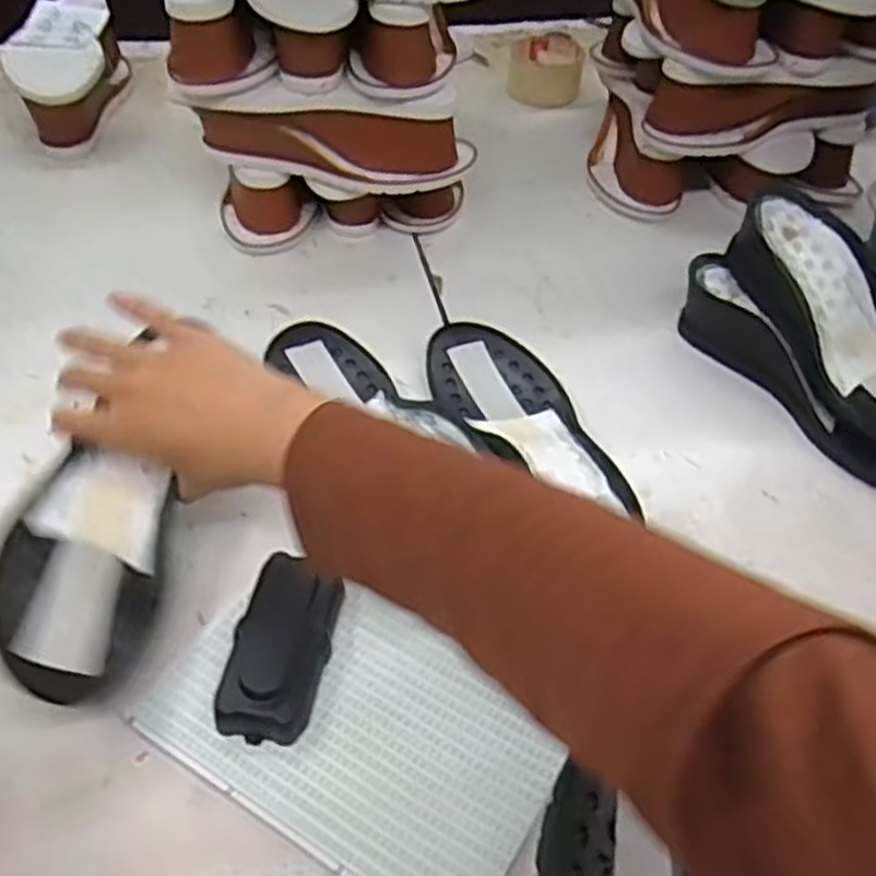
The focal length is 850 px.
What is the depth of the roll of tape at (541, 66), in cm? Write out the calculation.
Edge pixels: (507, 70), (583, 70)
Physical size ~ 8.9 cm
Apparent size = 583 - 507 = 76 px
Distance from the camera = focal length * physical size / apparent size = 850 * 8.9 / 76 = 99.5 cm
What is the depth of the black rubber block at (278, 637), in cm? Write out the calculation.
Edge pixels: (306, 560), (248, 744)
Physical size ~ 10.7 cm
Apparent size = sqrt((306 - 248)**2 + (744 - 560)**2) = 193 px
Distance from the camera = focal length * physical size / apparent size = 850 * 10.7 / 193 = 47.1 cm
